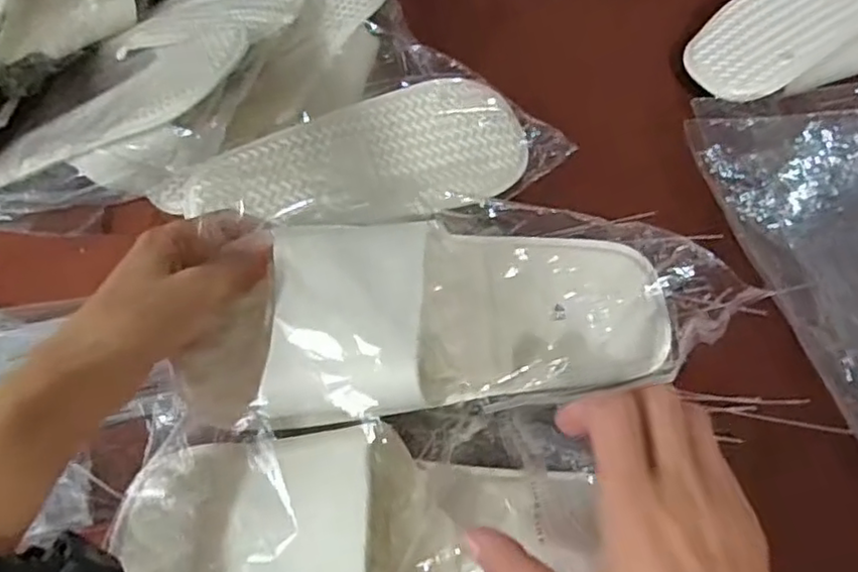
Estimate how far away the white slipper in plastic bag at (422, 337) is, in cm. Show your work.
Opposite edges: (174, 359), (671, 328)
Real size: about 27.0 cm
Size in pixels = sqrt((671 - 174)^2 + (359 - 328)^2) = 498 px
Focal length: about 660 px
Distance from the camera = focal length * real size / size in pixels = 660 * 27.0 / 498 = 35.8 cm
